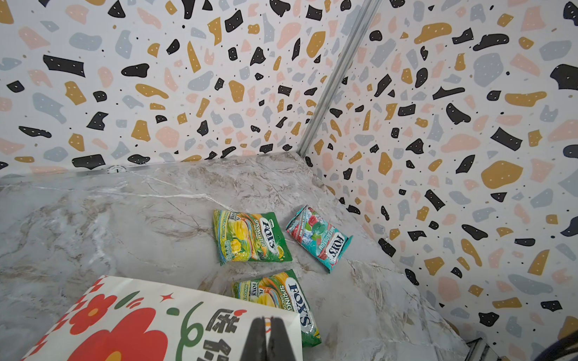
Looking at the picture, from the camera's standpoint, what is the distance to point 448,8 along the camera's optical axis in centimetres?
60.3

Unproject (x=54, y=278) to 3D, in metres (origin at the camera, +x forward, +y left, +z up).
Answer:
(0.327, 0.364, -0.141)

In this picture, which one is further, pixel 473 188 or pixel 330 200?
pixel 330 200

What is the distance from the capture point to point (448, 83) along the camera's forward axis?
0.617m

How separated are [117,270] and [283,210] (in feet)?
1.292

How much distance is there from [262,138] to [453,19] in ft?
1.792

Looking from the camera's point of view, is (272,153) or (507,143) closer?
(507,143)

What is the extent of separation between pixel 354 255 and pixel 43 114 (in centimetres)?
72.5

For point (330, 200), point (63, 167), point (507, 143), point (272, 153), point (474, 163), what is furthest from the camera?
point (272, 153)

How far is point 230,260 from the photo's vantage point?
452 mm

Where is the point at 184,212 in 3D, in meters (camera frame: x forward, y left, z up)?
(0.510, 0.237, -0.069)

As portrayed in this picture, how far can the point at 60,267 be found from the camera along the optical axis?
1.114 feet

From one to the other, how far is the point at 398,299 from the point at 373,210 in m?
0.266

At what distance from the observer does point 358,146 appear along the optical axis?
2.604 feet

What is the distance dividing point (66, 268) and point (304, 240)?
1.475ft

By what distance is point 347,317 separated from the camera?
486 millimetres

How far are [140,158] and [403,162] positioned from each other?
71.1 centimetres

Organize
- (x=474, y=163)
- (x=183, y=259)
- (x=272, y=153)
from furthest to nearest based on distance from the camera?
1. (x=272, y=153)
2. (x=474, y=163)
3. (x=183, y=259)

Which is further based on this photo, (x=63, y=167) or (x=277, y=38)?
(x=277, y=38)

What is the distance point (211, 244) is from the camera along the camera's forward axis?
481 mm

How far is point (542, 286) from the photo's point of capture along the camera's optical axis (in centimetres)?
52.6

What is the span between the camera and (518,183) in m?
0.544

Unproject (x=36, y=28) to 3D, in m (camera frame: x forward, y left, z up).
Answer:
(0.345, 0.381, 0.215)
